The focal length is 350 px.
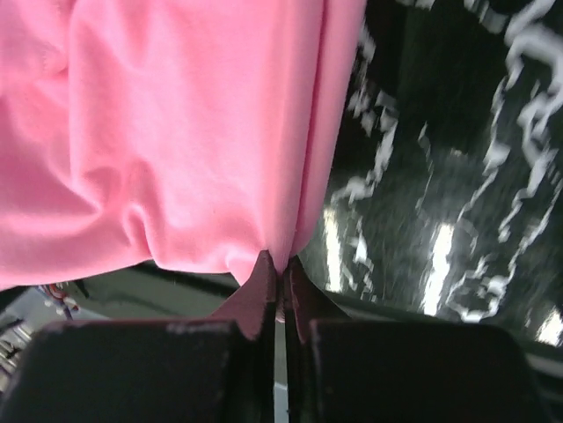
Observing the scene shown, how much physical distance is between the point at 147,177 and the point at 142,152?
0.01 m

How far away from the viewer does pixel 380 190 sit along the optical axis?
15.5cm

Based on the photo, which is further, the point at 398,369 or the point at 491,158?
the point at 491,158

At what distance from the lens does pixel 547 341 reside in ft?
0.56

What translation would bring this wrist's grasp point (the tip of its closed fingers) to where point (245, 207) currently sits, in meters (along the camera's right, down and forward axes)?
(-0.016, -0.023, 0.005)

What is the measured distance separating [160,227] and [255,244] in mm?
55

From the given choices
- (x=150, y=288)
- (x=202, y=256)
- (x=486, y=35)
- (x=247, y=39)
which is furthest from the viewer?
(x=150, y=288)

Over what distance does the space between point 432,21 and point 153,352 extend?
0.12 m

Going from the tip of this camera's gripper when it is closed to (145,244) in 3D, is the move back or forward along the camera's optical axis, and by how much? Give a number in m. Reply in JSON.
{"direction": "forward", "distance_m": 0.032}

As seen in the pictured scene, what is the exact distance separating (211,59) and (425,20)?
0.08 m

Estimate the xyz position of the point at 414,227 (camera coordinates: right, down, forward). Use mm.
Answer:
(60, 6, 160)

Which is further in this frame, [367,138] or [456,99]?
[367,138]

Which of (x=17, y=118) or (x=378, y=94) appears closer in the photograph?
(x=378, y=94)

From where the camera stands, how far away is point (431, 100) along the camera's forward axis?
0.400 ft

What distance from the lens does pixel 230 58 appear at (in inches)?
5.22

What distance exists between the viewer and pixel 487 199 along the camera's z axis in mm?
136

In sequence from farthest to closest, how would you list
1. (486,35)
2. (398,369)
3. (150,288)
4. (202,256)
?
1. (150,288)
2. (202,256)
3. (486,35)
4. (398,369)

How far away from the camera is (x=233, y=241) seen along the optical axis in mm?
159

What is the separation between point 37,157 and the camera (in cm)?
18.2

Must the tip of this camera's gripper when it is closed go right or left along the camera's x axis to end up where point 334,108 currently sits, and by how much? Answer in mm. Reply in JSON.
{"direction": "right", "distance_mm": 19}

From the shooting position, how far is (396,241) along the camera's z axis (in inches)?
6.66

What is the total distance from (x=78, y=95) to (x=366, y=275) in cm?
17.1

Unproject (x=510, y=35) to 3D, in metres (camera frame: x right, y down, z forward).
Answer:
(0.067, -0.053, 0.102)

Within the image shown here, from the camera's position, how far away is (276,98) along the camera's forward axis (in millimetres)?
126

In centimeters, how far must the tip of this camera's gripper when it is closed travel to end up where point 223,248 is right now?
3.0

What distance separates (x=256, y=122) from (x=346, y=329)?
11.5 cm

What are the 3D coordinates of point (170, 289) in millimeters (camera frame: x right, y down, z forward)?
(-103, 66, 307)
